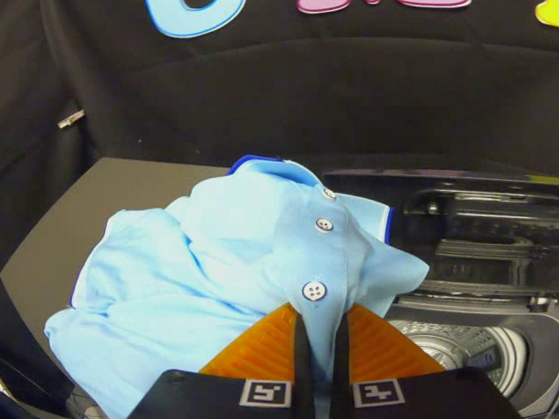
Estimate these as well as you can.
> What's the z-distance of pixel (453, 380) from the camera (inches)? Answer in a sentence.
In camera coordinates, pixel (453, 380) has a depth of 2.5 in.
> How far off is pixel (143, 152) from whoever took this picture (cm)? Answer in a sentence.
Pixel (143, 152) is at a depth of 125.9 cm.
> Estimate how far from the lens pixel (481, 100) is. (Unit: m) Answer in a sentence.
In this image, the depth of pixel (481, 100) is roughly 0.644 m.
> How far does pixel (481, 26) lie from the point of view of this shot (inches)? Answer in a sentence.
Measured from the camera, pixel (481, 26) is 18.7 in away.
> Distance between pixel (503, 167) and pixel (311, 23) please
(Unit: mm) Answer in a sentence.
In the real scene, pixel (503, 167) and pixel (311, 23) are separated by 807 mm, point to point.
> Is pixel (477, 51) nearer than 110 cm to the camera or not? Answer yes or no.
yes
